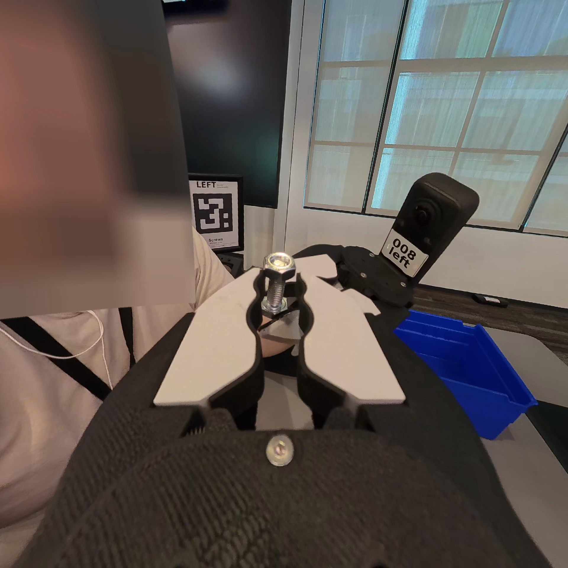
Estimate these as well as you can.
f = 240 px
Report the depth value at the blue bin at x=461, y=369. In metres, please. Approximately 0.523 metres.
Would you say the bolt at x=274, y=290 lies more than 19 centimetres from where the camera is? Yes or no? No
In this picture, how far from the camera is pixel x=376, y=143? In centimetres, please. It's 250.0 centimetres away.
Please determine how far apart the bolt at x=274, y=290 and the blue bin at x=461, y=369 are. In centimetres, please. Just about 58.2 centimetres.
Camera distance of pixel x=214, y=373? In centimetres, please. Pixel x=214, y=373 sits about 7.1 centimetres away.
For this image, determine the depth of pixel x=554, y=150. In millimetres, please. I'd say 2145 millimetres.
